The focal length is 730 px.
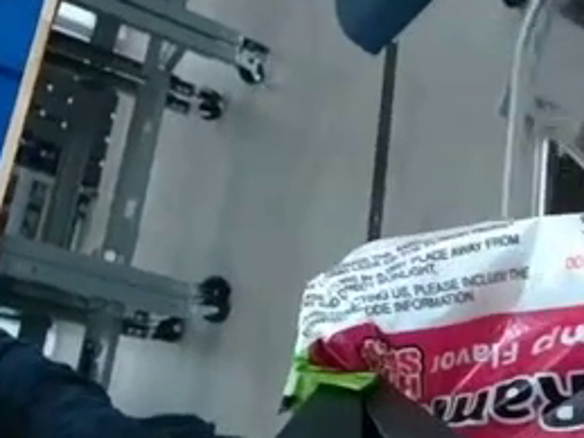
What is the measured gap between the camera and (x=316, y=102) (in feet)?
8.936

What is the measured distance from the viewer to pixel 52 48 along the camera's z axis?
3.338 m

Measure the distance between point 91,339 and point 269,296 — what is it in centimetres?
96.6

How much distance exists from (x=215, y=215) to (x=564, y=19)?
2981 mm

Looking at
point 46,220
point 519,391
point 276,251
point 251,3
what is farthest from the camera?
point 251,3

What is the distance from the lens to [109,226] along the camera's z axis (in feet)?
11.041

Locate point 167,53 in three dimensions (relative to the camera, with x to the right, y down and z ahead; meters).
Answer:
(-0.589, -0.778, 3.554)

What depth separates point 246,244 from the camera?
9.505 feet

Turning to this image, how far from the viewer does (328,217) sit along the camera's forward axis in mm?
2373

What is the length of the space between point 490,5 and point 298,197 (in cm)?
95.8

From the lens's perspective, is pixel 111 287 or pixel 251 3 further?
pixel 251 3

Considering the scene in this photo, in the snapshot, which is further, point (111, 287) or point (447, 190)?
point (111, 287)

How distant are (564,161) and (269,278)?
2.334 m

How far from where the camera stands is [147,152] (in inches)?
137.00

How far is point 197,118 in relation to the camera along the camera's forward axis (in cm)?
394.3

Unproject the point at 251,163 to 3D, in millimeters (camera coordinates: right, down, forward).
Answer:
(-171, -225, 3109)

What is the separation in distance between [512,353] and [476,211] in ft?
5.435

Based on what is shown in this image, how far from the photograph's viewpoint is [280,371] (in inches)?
91.87

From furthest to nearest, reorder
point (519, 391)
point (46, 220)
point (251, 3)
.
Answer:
point (251, 3) → point (46, 220) → point (519, 391)

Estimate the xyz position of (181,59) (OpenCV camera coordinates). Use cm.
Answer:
(-55.8, -79.3, 377.6)

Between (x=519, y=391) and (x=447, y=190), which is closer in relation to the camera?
(x=519, y=391)

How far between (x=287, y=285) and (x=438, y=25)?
3.098 ft

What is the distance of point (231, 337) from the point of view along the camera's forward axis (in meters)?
2.766
